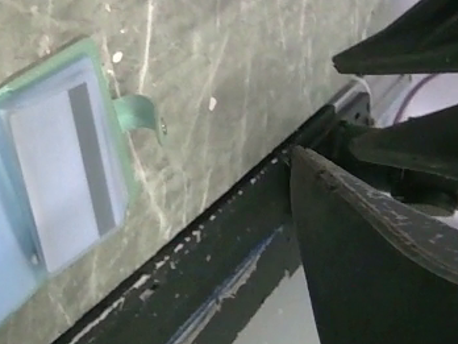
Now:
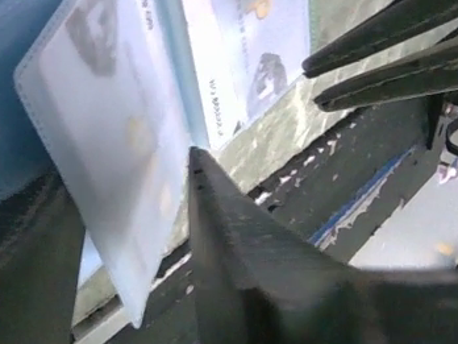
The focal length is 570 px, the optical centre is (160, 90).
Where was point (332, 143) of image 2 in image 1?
[196, 233]
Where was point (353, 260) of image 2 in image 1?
[249, 325]
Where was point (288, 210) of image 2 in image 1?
[170, 288]
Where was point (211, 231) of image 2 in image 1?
on the gripper
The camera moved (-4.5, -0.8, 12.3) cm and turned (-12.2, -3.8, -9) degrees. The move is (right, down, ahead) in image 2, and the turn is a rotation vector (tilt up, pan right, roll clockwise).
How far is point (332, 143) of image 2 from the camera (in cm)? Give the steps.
Same point in image 1: (196, 233)
Lens distortion: small
With the camera's turn undone = (196, 233) rotated by (12.2, 3.8, 9) degrees = (220, 116)
Shift in x = 220 - 332 = -112 px
Pixels from centre = 220 - 160 = 60 px
Depth = (focal length · move right - pixels from centre · move ahead) / shift = (570 · (-4.5) - 60 · 12.3) / (-112) = (-2565 - 738) / (-112) = -3303 / (-112) = 29.5 cm
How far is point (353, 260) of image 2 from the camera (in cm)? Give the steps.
Same point in image 1: (249, 325)
Lens distortion: small
With the camera's turn undone = (249, 325) rotated by (12.2, 3.8, 9) degrees = (254, 208)
Shift in x = 254 - 353 = -99 px
Pixels from centre = 254 - 160 = 94 px
Depth = (focal length · move right - pixels from centre · move ahead) / shift = (570 · (-4.5) - 94 · 12.3) / (-99) = (-2565 - 1156.2) / (-99) = -3721.2 / (-99) = 37.6 cm
